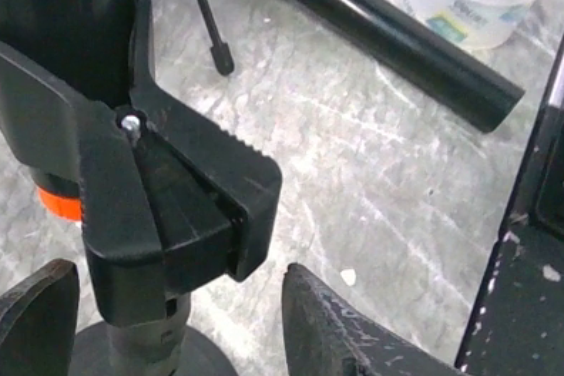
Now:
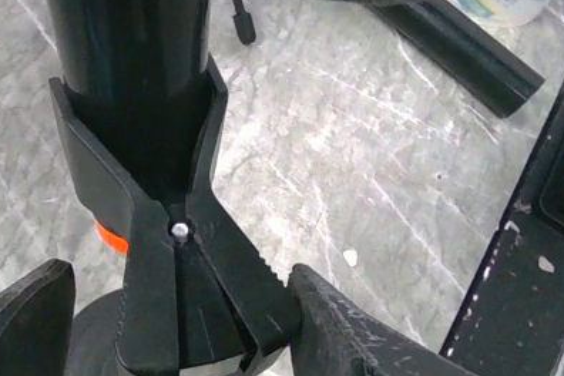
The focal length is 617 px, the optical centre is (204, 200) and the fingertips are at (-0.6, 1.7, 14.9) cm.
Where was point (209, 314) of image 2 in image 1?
[181, 196]
